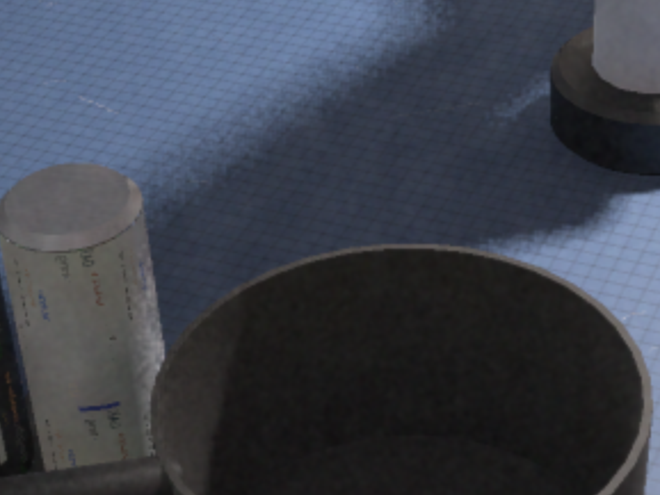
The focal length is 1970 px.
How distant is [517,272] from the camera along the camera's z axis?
28.47 inches

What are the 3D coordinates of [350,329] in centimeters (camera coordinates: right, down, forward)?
(0.8, 3.1, 75.3)

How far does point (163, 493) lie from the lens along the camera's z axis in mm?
641

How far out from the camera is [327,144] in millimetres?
966

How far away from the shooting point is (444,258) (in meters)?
0.734

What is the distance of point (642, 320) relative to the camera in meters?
0.842

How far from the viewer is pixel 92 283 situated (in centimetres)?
69.5

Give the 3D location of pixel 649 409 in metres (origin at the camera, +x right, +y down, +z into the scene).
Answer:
(0.106, 0.054, 0.653)

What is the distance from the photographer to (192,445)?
2.358 ft

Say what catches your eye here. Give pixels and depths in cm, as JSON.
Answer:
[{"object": "pot", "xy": [302, 457], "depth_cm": 77.8}]

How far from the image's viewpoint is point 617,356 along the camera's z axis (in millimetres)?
693
